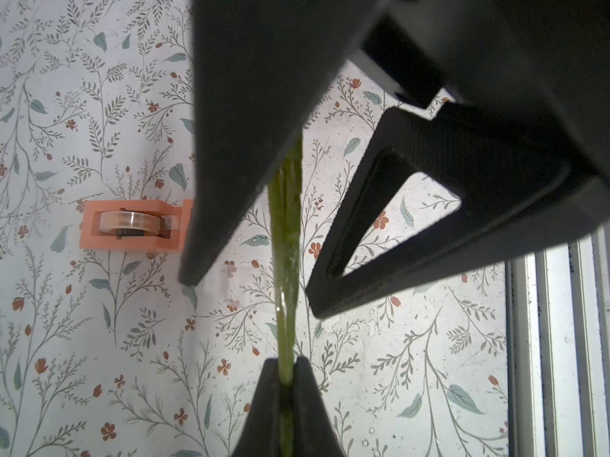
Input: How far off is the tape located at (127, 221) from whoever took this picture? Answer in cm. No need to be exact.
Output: 22 centimetres, roughly.
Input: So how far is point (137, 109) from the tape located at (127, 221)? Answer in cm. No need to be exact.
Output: Looks like 17 centimetres.
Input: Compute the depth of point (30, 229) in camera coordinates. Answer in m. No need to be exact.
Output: It's about 0.30 metres away.
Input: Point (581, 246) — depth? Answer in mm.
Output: The camera is 259 millimetres from point (581, 246).
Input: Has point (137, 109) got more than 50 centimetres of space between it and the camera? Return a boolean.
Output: false
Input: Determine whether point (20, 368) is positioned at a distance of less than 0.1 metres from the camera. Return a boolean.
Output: false
